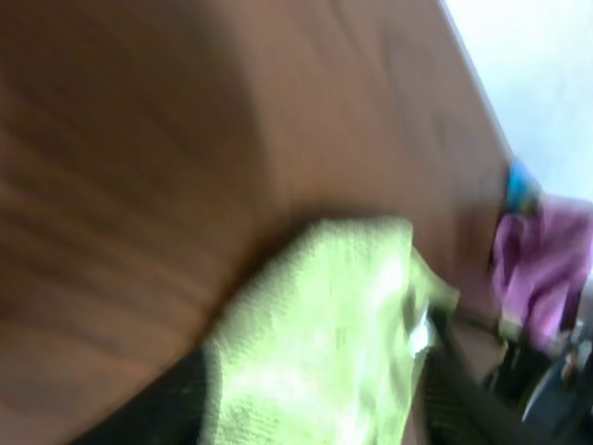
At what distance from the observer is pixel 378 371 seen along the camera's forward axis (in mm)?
265

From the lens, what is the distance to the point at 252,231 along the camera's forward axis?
18.8 centimetres

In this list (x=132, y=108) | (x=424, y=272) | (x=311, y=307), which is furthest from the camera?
(x=424, y=272)

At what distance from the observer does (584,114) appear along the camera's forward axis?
47.9 centimetres

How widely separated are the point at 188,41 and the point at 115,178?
0.06 meters

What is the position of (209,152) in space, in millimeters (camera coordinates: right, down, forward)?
(-36, -29, 168)

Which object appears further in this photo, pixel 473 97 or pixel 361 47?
pixel 473 97

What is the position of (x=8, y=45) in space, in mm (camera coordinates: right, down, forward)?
(-81, -50, 115)

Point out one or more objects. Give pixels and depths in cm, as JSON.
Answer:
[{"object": "cloth", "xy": [321, 323], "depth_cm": 21.5}]

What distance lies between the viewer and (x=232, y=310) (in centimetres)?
18.0

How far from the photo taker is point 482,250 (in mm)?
459

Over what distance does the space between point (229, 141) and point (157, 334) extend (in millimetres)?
84

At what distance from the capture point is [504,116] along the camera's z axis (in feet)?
1.68

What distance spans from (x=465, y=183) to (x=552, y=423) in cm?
24.3

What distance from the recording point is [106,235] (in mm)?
138

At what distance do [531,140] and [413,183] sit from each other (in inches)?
13.43

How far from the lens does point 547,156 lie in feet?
1.88

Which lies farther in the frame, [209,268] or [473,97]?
[473,97]
